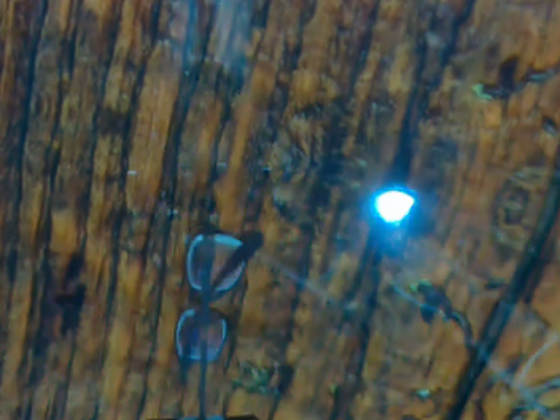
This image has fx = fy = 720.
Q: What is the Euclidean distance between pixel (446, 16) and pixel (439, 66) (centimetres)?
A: 2.3
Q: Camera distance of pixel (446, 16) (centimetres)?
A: 36.1
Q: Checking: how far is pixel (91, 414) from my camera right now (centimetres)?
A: 39.2
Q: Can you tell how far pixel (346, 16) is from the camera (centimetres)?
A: 35.5
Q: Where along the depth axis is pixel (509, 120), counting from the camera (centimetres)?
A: 37.7
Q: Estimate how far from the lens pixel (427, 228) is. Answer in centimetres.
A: 38.7
